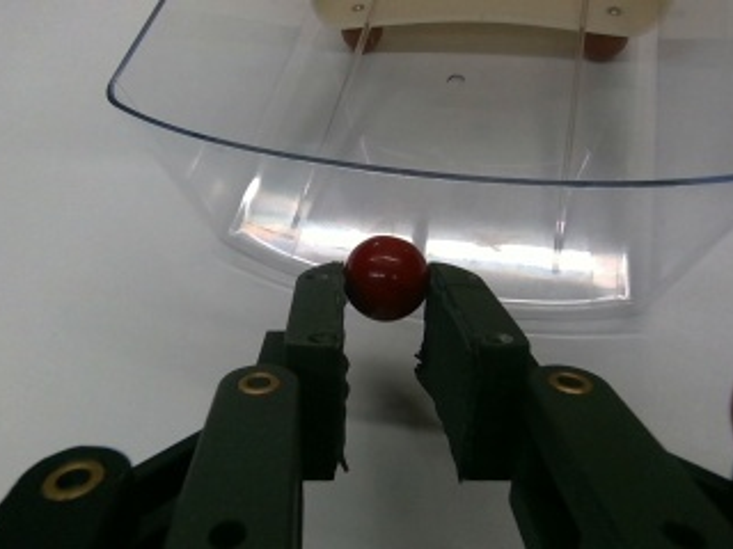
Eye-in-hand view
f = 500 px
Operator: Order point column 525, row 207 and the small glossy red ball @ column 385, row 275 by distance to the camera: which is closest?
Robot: the small glossy red ball @ column 385, row 275
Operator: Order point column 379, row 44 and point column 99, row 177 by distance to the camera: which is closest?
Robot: point column 99, row 177
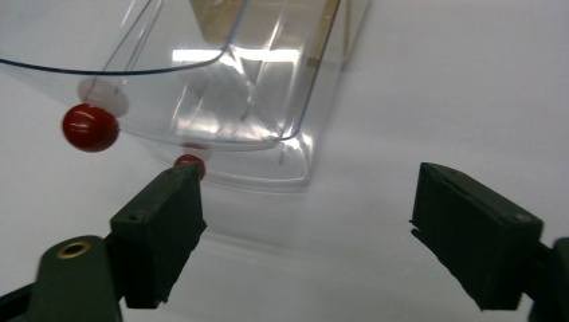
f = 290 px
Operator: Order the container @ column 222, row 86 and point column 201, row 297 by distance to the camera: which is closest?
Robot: point column 201, row 297
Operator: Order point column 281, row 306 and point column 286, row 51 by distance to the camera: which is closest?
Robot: point column 281, row 306
